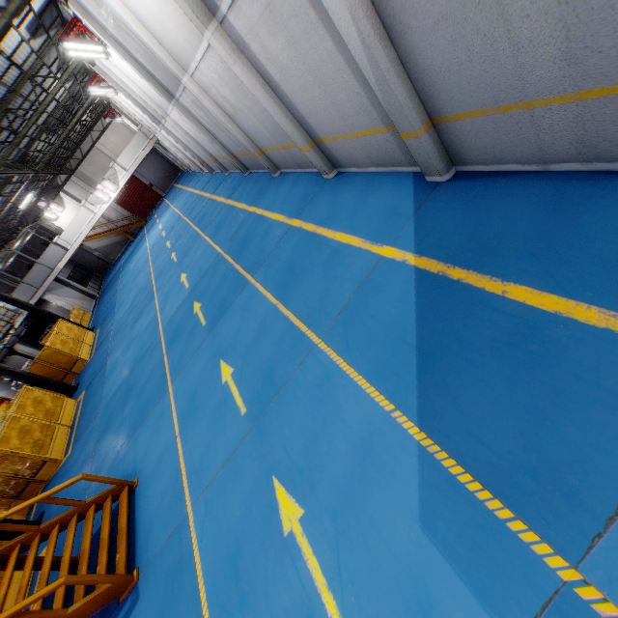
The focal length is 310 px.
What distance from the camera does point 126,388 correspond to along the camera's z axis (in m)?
11.4

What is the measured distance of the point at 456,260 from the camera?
4.49m

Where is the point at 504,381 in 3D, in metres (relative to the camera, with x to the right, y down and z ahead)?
(2.09, 0.78, 3.30)

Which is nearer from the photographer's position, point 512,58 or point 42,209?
point 512,58

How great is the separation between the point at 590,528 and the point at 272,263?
7.47m

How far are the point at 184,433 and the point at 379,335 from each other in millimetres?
5215

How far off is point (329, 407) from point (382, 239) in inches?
126

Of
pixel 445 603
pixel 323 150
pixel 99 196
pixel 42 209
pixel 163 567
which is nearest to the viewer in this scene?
pixel 445 603

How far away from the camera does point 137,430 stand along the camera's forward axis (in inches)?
352

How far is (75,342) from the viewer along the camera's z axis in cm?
1964

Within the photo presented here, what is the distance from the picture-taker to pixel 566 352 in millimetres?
3064

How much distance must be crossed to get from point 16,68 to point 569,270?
2081 cm

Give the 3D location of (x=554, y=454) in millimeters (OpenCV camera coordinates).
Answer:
(2190, 1295, 2754)

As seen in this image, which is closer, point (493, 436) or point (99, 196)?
point (493, 436)

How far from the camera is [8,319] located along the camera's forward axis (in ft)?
116

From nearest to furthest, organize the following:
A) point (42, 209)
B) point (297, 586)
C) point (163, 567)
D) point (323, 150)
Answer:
point (297, 586) → point (163, 567) → point (323, 150) → point (42, 209)

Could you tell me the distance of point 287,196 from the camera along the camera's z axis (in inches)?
403

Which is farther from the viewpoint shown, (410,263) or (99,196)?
(99,196)

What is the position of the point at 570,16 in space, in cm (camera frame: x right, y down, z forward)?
(231, -258, 273)

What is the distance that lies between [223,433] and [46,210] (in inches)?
1555

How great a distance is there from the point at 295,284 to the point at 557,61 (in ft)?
17.2

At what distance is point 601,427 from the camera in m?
2.64

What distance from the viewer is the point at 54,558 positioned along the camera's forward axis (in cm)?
719
